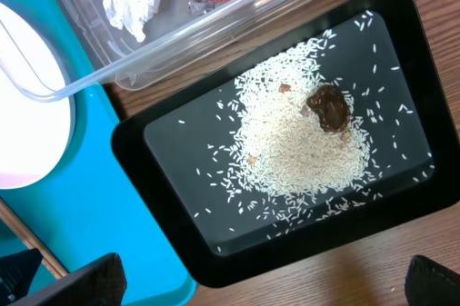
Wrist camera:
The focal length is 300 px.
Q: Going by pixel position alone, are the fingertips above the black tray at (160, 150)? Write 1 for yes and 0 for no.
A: 0.
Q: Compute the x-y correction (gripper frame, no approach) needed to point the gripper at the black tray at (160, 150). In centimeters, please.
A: Left 10.6 cm; down 4.2 cm.
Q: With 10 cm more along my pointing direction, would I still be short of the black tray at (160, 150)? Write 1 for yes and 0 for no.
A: 1
